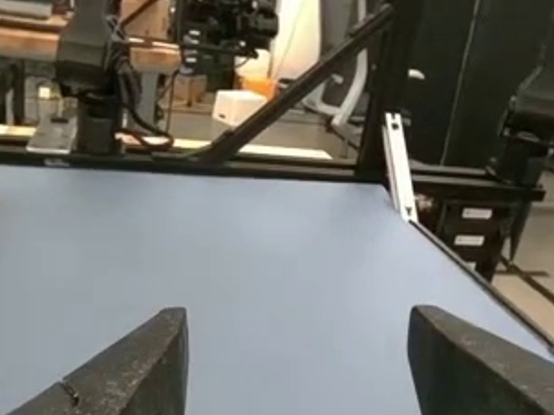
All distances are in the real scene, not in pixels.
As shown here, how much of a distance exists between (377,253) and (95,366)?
1.867ft

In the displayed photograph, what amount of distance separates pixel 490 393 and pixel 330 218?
624 mm

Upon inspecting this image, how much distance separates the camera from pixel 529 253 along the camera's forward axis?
3347 mm

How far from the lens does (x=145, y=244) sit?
55.1cm

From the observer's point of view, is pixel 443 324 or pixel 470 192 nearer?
pixel 443 324

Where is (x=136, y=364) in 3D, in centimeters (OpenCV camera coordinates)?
(-1.9, 2.1, 7.8)

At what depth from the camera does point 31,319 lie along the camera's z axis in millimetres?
408

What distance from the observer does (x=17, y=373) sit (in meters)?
0.352

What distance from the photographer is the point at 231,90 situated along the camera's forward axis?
4049 millimetres

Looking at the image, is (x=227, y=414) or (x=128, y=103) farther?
(x=128, y=103)

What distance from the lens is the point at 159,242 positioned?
56.1cm

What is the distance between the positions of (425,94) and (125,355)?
12.049 ft

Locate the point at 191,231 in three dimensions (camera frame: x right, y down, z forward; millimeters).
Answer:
(-88, 24, 597)

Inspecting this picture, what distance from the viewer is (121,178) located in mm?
706

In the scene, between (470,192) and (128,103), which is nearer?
(128,103)

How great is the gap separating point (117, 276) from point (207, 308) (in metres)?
0.083

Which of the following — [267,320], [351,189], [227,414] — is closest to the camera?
[227,414]

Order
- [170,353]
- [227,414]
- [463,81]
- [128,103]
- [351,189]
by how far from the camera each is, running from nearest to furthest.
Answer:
1. [170,353]
2. [227,414]
3. [128,103]
4. [351,189]
5. [463,81]

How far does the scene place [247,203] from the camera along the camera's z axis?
70.1 cm

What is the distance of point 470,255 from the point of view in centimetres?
91.2

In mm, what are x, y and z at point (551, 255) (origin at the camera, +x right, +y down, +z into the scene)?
(1525, 269, 3370)

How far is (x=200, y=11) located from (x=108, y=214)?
6.423ft

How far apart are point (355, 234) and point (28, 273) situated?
354mm
